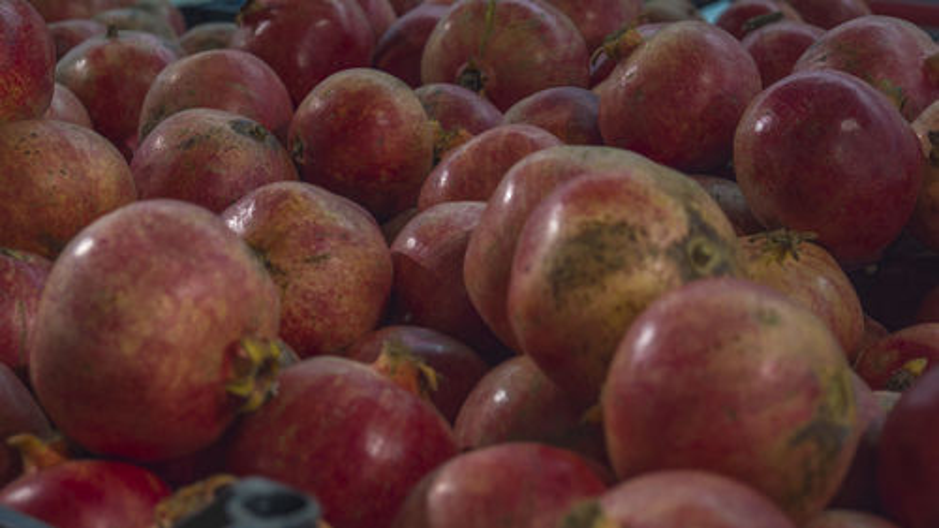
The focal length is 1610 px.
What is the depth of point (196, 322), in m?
0.546
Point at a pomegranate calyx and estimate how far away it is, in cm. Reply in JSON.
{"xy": [254, 372], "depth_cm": 55.9}
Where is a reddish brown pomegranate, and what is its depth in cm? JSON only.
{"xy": [154, 333], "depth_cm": 54.0}
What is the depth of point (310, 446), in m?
0.566
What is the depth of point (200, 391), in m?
0.550
